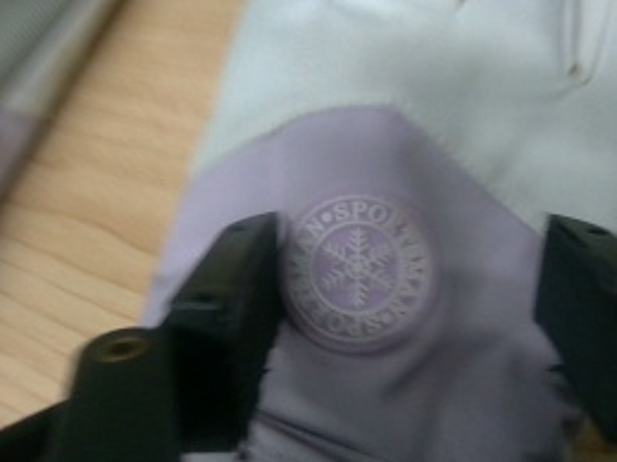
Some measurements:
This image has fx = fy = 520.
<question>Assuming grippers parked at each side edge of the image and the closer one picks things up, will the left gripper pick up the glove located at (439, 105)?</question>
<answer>no</answer>
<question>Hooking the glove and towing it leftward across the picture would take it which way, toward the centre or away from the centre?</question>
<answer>toward the centre</answer>
